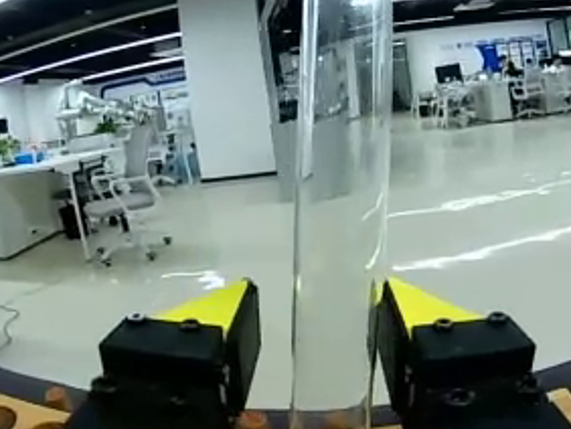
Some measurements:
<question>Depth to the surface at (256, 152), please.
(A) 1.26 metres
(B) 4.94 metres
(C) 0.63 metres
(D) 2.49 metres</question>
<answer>(B) 4.94 metres</answer>
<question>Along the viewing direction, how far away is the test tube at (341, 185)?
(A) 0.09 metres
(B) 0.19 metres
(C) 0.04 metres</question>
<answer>(A) 0.09 metres</answer>
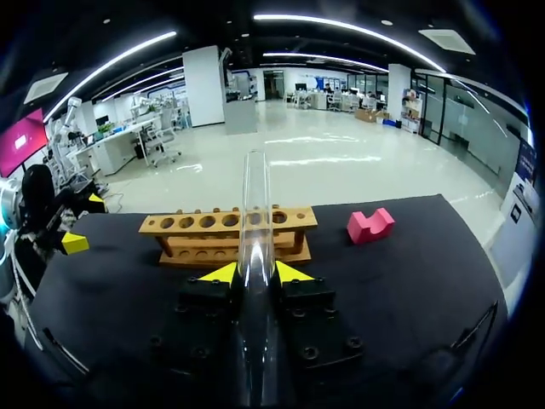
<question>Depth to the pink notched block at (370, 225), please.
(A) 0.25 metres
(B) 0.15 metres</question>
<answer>(A) 0.25 metres</answer>
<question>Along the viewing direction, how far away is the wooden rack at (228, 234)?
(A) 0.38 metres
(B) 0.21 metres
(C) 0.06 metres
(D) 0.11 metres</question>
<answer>(B) 0.21 metres</answer>
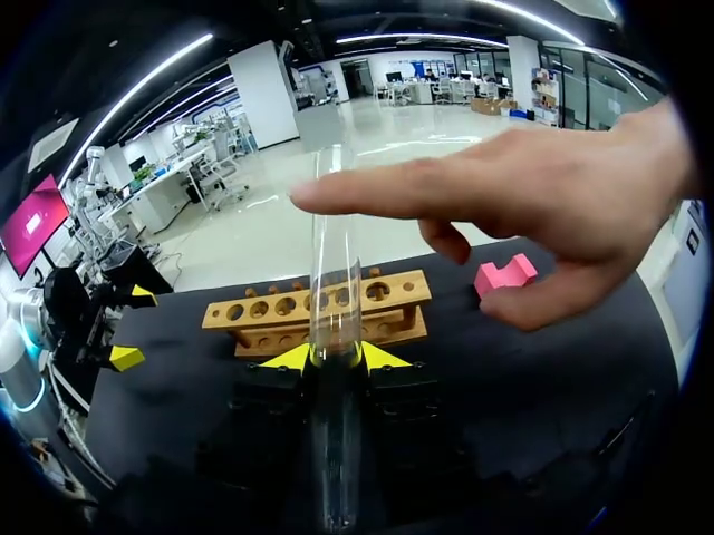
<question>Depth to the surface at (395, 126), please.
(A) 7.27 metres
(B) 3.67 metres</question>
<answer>(B) 3.67 metres</answer>
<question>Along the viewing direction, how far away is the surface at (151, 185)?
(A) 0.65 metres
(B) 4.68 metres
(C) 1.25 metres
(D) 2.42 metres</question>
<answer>(D) 2.42 metres</answer>
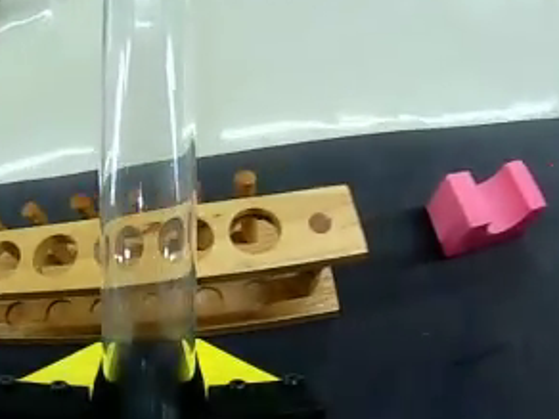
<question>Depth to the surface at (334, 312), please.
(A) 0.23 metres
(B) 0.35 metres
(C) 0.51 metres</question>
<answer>(A) 0.23 metres</answer>
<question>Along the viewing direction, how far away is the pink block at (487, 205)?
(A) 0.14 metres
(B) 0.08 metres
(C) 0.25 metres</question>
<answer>(C) 0.25 metres</answer>
